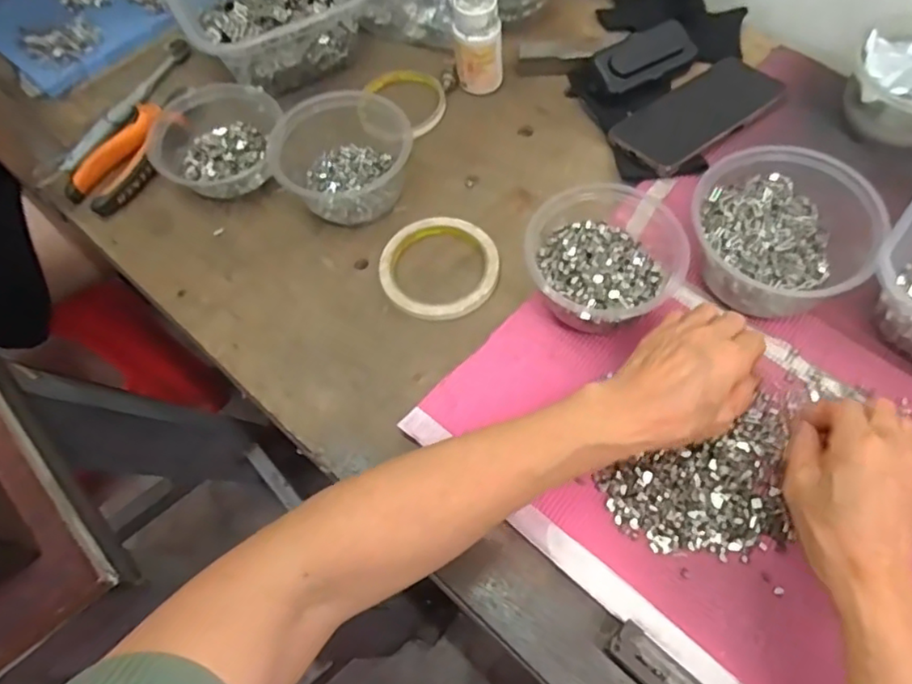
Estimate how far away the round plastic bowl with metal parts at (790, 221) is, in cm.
48.7
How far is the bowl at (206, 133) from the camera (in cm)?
57.1
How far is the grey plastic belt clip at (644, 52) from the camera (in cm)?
60.5
